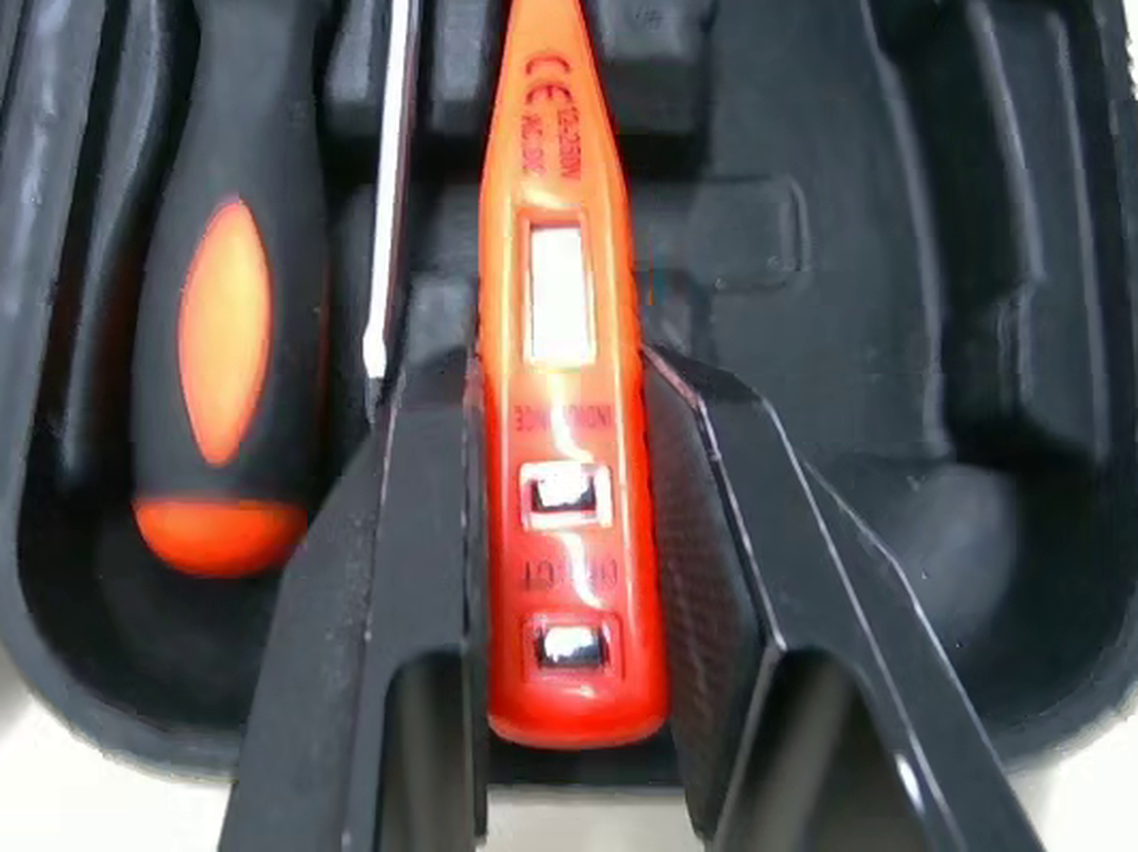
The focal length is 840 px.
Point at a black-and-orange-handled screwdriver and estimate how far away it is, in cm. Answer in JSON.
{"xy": [229, 340], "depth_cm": 10.9}
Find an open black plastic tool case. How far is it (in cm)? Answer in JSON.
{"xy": [938, 257], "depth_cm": 12.9}
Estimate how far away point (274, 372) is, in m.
0.110
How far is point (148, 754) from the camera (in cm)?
9.1
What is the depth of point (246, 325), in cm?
11.0
